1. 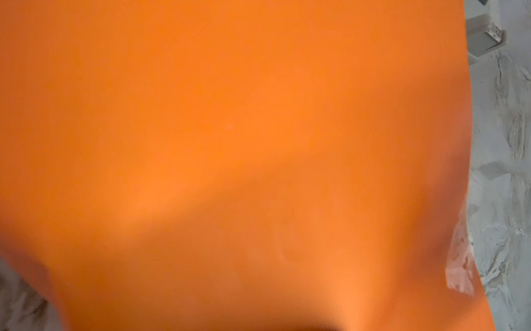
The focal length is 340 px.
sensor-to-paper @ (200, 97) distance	8 cm
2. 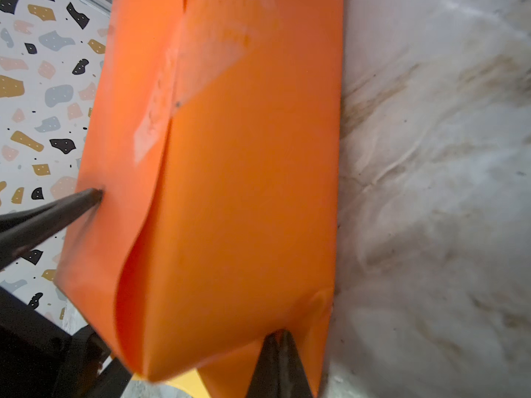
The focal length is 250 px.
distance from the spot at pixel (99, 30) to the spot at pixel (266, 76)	74 cm
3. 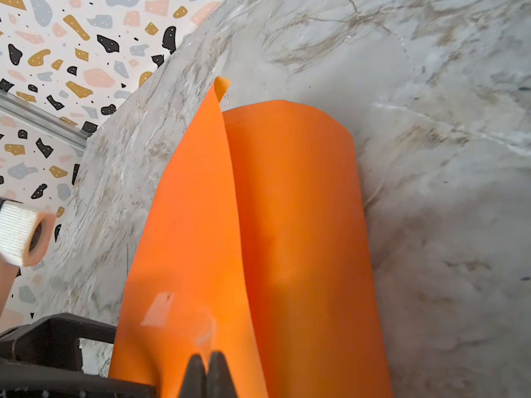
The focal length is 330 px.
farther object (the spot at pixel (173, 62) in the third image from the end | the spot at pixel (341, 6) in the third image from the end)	The spot at pixel (341, 6) in the third image from the end
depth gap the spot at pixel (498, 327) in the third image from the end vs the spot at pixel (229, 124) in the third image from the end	27 cm
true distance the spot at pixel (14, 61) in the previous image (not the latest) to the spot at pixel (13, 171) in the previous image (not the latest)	21 cm
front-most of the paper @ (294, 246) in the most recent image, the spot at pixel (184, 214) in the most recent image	The paper @ (294, 246) in the most recent image
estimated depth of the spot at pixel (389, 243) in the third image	19 cm
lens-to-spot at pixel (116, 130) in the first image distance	7 cm
